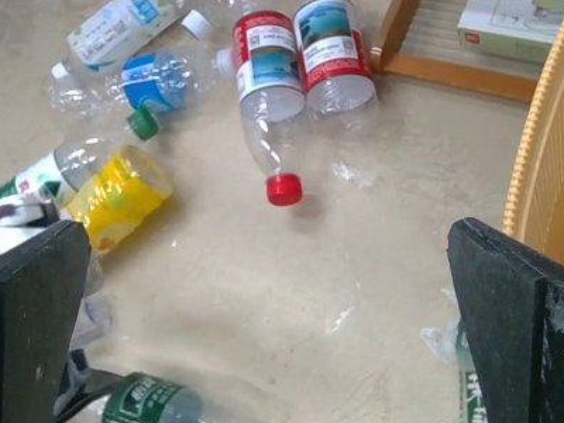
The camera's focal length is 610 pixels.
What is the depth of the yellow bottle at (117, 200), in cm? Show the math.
Actual size: about 6.2 cm
Opposite edges: (94, 176), (139, 223)
Apparent size = sqrt((139 - 94)^2 + (223 - 176)^2) = 65 px
Distance from the camera = focal length * actual size / apparent size = 610 * 6.2 / 65 = 58.2 cm
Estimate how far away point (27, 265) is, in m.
0.112
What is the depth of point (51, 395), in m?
0.125
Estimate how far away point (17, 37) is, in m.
0.825
